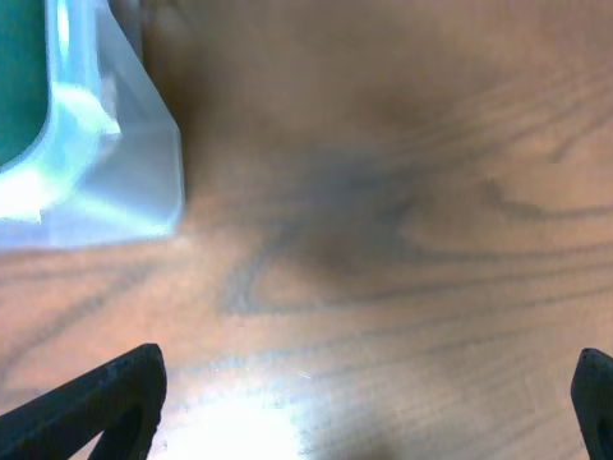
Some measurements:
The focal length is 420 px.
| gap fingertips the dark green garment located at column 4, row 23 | 16.1 cm. |
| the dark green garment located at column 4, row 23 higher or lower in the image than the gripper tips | Higher. |
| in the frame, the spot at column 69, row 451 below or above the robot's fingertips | Below. |
